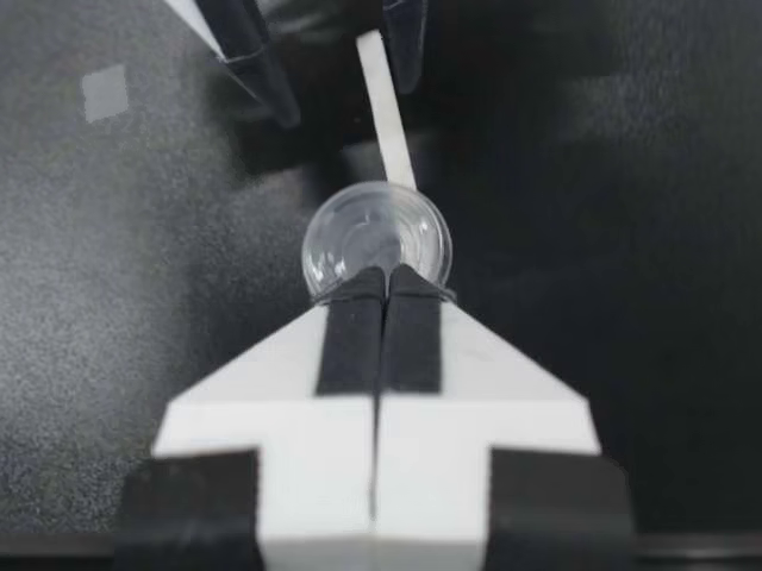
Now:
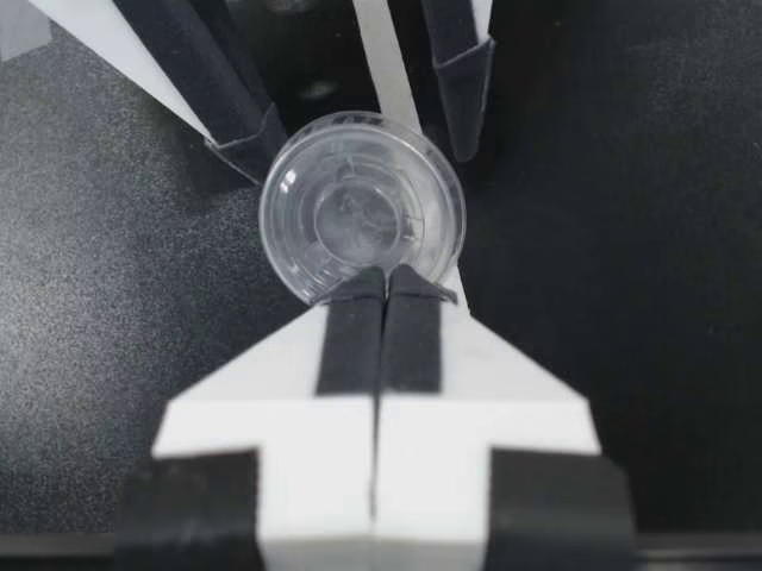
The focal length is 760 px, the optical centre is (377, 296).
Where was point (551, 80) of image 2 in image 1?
[516, 162]
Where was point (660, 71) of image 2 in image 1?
[596, 160]
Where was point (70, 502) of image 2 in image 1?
[126, 473]
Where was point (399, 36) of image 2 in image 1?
[403, 122]
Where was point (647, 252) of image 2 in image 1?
[582, 293]
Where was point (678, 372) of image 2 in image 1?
[602, 383]
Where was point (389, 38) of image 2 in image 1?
[396, 123]
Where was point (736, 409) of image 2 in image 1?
[644, 412]
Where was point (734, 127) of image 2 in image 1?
[648, 204]
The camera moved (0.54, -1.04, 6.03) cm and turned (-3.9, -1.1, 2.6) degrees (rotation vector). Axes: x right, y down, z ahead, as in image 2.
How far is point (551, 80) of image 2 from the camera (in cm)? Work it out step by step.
Same point in image 1: (516, 162)
Lens distortion: small
With the camera's turn undone = (516, 162) rotated by (3.9, 1.1, -2.6) degrees = (526, 101)
Disparity in x = 526 - 551 = -25 px
Pixels from centre = 526 - 377 = 149 px
Depth = (focal length * move right - pixels from centre * move ahead) / disparity = (760 * 0.54 - 149 * 6.03) / (-25) = (410.4 - 898.47) / (-25) = -488.07 / (-25) = 19.5 cm
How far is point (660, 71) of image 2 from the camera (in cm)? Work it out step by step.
Same point in image 1: (596, 160)
Lens distortion: small
With the camera's turn undone = (596, 160) rotated by (3.9, 1.1, -2.6) degrees = (608, 95)
Disparity in x = 608 - 660 = -52 px
Pixels from centre = 608 - 377 = 231 px
Depth = (focal length * move right - pixels from centre * move ahead) / disparity = (760 * 0.54 - 231 * 6.03) / (-52) = (410.4 - 1392.93) / (-52) = -982.53 / (-52) = 18.9 cm
